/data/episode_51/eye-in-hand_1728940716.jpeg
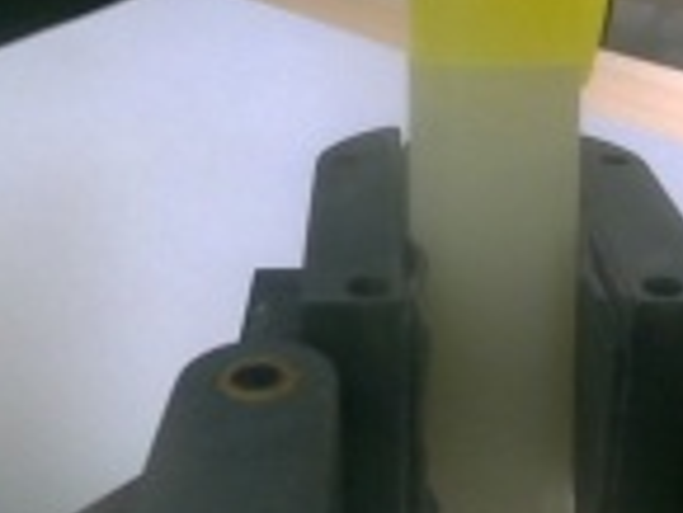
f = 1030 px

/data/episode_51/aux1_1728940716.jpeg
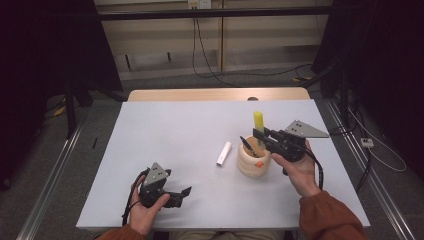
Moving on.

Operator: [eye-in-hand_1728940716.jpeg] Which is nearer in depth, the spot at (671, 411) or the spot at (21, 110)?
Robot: spot at (671, 411)
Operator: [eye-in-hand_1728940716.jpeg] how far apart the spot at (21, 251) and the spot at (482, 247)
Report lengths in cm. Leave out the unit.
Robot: 35.5
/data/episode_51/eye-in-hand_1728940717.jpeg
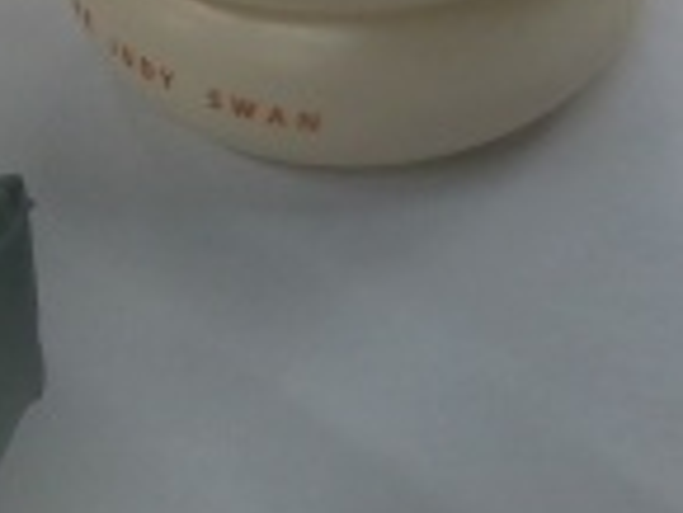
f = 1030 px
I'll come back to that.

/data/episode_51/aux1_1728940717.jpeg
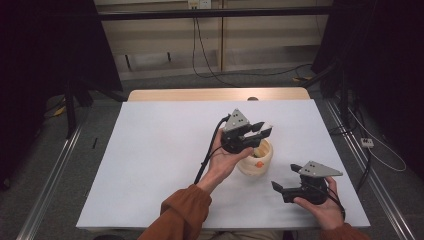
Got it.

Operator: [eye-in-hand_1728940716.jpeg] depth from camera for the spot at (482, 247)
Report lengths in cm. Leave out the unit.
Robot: 8.0
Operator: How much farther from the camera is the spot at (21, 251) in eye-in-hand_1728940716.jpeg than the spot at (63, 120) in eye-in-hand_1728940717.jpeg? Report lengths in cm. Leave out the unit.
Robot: 23.1
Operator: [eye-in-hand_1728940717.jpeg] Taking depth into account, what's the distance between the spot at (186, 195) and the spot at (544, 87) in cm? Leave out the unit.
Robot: 5.9
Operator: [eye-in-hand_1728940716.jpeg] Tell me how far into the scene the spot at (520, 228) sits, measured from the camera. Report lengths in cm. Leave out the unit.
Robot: 8.0
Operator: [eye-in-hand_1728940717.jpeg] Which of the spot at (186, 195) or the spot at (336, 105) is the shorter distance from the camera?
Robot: spot at (336, 105)
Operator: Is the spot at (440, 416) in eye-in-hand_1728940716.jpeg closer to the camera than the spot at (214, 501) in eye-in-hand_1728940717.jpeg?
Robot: yes
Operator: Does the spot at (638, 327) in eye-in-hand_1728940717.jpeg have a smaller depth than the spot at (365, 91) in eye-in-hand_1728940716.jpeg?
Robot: yes
